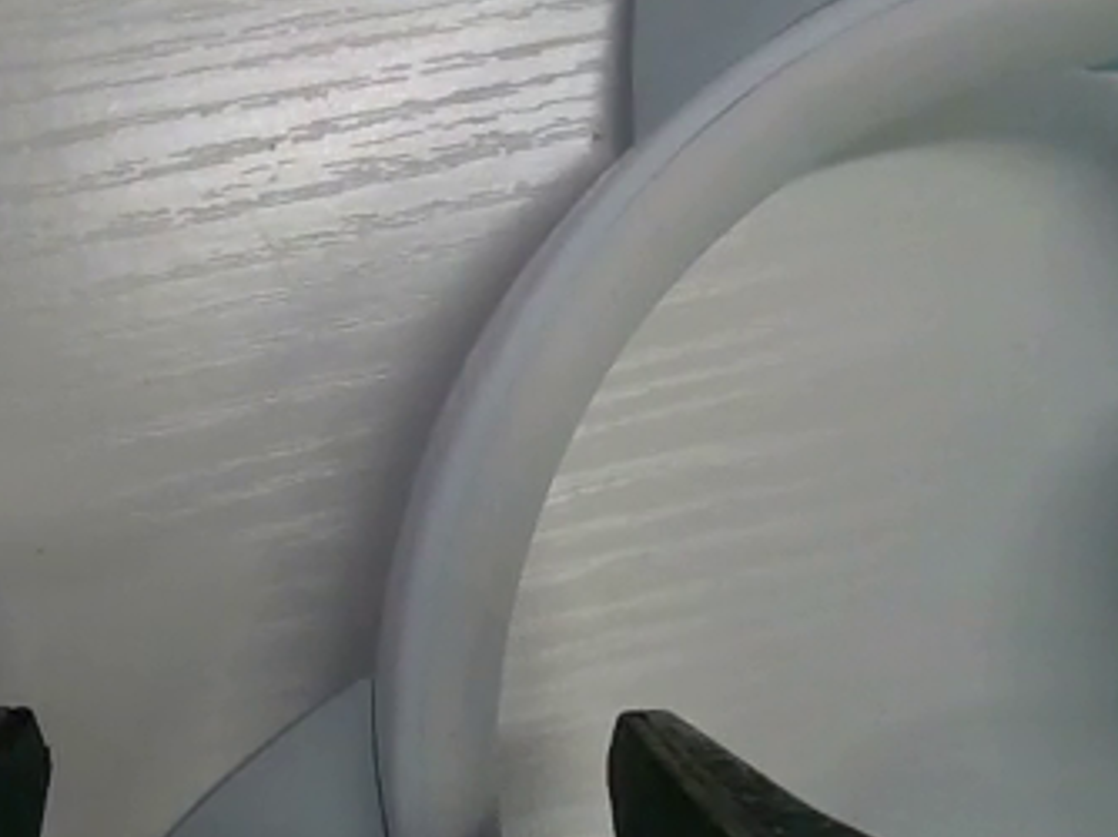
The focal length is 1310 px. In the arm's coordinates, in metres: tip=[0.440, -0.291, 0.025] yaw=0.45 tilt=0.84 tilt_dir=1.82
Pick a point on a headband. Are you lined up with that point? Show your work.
Headband: at (443, 607)
Spot straight below the gripper: (304, 721)
Gap right in the picture ≈ 0.011 m
Gap up in the picture ≈ 0.014 m
Picture right, in the arm's axes = (cos(yaw), sin(yaw)) = (cos(0.45), sin(0.45)) = (0.900, 0.435)
Picture up, in the arm's axes = (-sin(yaw), cos(yaw)) = (-0.435, 0.900)
Move = gap right · picture right + gap up · picture up = 0.011 · (0.900, 0.435) + 0.014 · (-0.435, 0.900) = (0.004, 0.017) m
New position = tip + move = (0.440, -0.291) + (0.004, 0.017) = (0.444, -0.274) m
Distance to move = √(0.004² + 0.017²) = 0.017 m
Lined up (within 0.02 m)? 0.017 < 0.02, so yes
